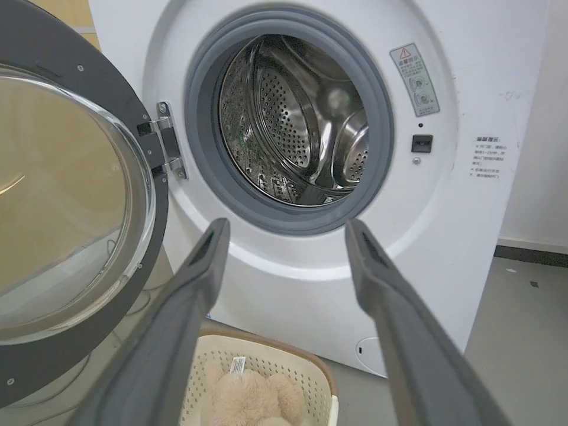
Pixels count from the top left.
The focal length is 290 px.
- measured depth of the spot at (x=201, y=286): 84 millimetres
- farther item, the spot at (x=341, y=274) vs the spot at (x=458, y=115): the spot at (x=341, y=274)
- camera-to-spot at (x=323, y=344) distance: 581 millimetres
